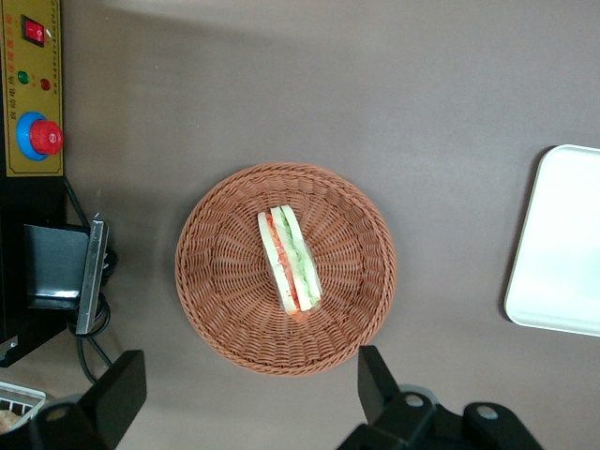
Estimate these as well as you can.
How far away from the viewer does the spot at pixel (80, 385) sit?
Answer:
57.6 centimeters
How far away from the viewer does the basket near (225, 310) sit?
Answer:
53.5 centimeters
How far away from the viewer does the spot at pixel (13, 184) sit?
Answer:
42.2 centimeters
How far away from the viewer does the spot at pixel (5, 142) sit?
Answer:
40.3 centimeters
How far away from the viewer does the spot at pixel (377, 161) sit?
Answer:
51.2 centimeters
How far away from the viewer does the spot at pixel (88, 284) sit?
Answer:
46.3 centimeters
